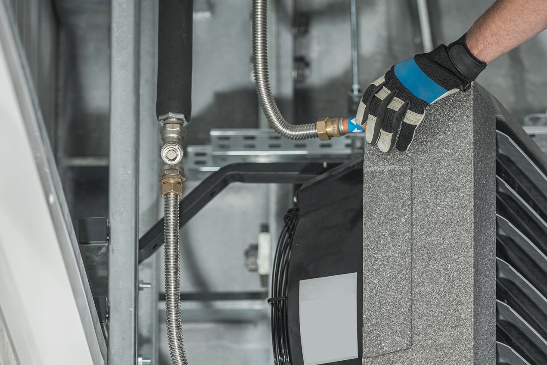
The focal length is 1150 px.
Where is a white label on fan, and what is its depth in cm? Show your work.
Pixel: (328, 318)
Endpoints: (325, 363), (332, 276)
Span in the image = √((332 - 325)² + (363 - 276)²) = 87 px
Real span ≈ 12.3 cm
Depth = focal length × real span / span in the image = 1150 × 12.3 / 87 = 162.6 cm
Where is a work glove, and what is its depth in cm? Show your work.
Pixel: (414, 92)
Endpoints: (367, 131), (467, 50)
Span in the image = √((467 - 367)² + (131 - 50)²) = 129 px
Real span ≈ 17.7 cm
Depth = focal length × real span / span in the image = 1150 × 17.7 / 129 = 157.8 cm
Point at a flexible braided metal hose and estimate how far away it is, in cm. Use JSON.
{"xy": [180, 347], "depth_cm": 167.5}
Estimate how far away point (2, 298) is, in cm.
158.1
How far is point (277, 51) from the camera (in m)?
2.17
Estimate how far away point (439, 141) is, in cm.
156.4
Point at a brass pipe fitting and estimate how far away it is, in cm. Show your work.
Pixel: (172, 156)
Endpoints: (172, 117), (172, 192)
Span in the image = 192 - 117 = 75 px
Real span ≈ 11.0 cm
Depth = focal length × real span / span in the image = 1150 × 11.0 / 75 = 168.7 cm
